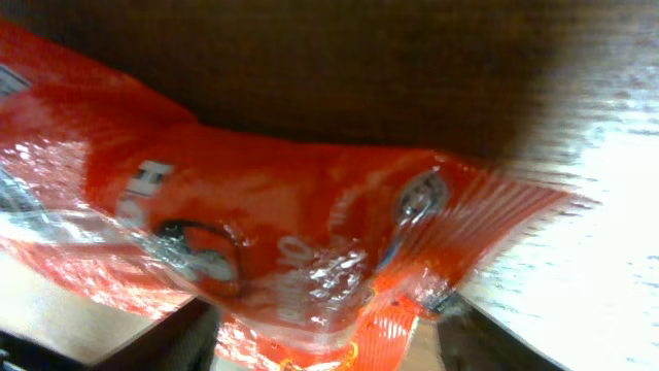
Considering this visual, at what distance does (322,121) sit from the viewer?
0.240ft

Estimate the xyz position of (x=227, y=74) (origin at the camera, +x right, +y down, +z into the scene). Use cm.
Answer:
(-2.2, -2.4, 7.4)

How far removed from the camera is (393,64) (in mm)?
60

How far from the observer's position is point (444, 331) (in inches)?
3.42

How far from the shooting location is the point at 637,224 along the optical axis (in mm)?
63

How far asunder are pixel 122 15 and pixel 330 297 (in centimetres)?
7.7

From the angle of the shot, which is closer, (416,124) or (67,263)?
(416,124)

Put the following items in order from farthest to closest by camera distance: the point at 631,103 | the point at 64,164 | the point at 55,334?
1. the point at 55,334
2. the point at 64,164
3. the point at 631,103

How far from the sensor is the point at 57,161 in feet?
0.24

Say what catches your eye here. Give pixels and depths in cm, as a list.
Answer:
- crinkled red packet (257,227): 6.5 cm

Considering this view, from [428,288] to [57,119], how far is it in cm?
9.3

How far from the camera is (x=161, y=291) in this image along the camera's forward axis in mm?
90

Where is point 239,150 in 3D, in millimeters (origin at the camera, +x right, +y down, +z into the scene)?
(-19, -7, 71)

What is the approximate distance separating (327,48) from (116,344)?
12.79 inches

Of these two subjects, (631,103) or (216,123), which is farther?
(216,123)

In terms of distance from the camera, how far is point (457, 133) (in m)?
0.06

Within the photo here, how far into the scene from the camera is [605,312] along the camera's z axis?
80 mm

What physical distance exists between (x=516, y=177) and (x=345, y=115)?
0.04m
